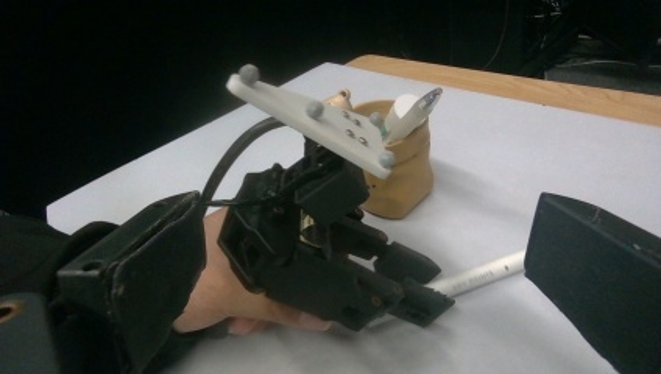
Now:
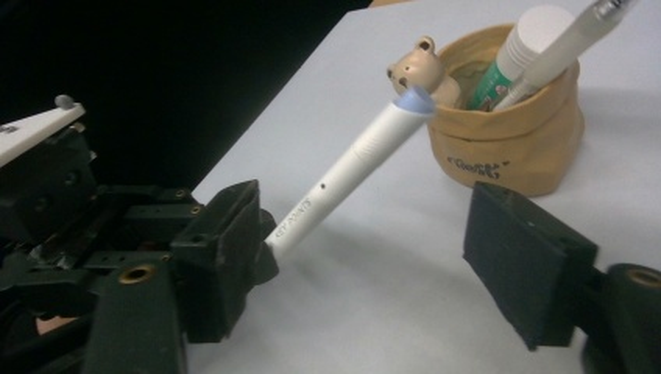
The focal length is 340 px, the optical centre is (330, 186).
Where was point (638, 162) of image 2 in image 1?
[453, 213]
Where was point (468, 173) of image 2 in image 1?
hidden
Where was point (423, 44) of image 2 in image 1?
[342, 93]
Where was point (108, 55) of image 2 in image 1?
[104, 17]
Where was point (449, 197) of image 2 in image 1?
hidden
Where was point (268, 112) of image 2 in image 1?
[232, 115]
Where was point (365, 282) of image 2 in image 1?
hidden
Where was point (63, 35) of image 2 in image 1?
out of view
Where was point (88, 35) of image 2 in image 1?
out of view
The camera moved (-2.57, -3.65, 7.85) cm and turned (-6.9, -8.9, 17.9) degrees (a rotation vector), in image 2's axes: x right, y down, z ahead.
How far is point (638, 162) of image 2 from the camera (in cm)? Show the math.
Match in image 1: (453, 213)
Lens distortion: small
Without the rotation = (453, 213) rotated by (6.9, 8.9, -17.9) degrees = (513, 122)
Disparity in x = 513 − 638 = -125 px
Pixels from centre = 513 − 330 = 183 px
Depth = (focal length × move right − pixels from centre × move ahead) ÷ disparity = (340 × (-2.57) − 183 × 7.85) ÷ (-125) = (-873.8 − 1436.55) ÷ (-125) = -2310.35 ÷ (-125) = 18.5 cm
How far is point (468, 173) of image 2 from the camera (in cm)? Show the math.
Match in image 1: hidden, so can't triangulate
Depth ≈ 20.9 cm
